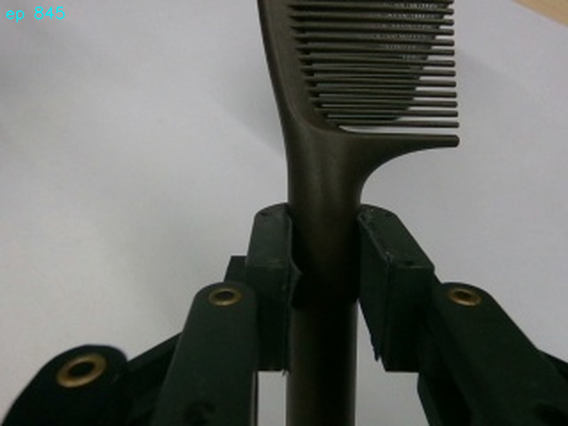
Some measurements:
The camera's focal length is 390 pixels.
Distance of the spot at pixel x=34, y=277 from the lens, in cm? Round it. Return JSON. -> {"estimate_cm": 21}
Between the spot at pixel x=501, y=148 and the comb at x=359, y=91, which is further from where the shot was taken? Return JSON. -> {"estimate": "spot at pixel x=501, y=148"}
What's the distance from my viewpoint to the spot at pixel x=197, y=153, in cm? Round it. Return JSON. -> {"estimate_cm": 25}
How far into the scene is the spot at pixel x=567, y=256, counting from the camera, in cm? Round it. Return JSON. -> {"estimate_cm": 22}
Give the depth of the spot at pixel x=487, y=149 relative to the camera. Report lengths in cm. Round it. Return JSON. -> {"estimate_cm": 25}
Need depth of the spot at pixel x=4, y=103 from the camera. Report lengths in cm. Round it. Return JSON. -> {"estimate_cm": 27}
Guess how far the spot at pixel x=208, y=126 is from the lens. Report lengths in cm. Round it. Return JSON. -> {"estimate_cm": 26}
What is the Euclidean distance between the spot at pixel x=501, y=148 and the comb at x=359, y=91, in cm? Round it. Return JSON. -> {"estimate_cm": 21}
